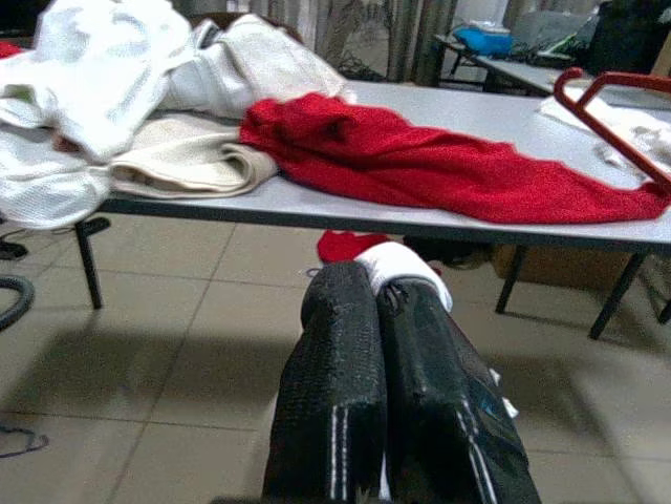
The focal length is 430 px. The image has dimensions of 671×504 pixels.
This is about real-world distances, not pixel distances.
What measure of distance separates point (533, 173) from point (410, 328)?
0.43 meters

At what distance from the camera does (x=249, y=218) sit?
0.38 m

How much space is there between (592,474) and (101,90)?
1.11m

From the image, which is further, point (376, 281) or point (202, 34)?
point (202, 34)

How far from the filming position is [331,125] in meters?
0.39

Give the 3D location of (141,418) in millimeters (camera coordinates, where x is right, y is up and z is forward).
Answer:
(-417, -349, 897)

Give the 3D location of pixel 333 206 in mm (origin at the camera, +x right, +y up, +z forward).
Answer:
(-4, 43, 394)

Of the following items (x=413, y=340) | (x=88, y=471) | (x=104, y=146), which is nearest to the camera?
(x=413, y=340)

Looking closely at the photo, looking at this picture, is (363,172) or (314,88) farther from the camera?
(314,88)

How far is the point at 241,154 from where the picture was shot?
407 mm

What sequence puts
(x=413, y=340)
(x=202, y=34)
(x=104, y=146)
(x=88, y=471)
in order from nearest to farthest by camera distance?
(x=413, y=340) → (x=104, y=146) → (x=202, y=34) → (x=88, y=471)

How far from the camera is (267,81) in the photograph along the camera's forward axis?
0.49 meters

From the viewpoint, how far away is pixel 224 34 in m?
0.48

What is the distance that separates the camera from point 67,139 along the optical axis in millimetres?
355

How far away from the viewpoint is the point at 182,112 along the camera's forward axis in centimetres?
47.4

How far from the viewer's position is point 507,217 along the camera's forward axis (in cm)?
40.1

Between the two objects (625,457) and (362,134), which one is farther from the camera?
(625,457)

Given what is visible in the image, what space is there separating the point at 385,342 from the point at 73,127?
0.38 m

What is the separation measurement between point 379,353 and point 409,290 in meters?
0.01

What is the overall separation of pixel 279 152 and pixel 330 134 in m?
0.06

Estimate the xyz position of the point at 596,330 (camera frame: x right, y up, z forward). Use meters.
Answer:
(0.755, -0.226, 1.243)

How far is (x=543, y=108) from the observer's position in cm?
82.1

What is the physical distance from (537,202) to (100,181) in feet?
1.30
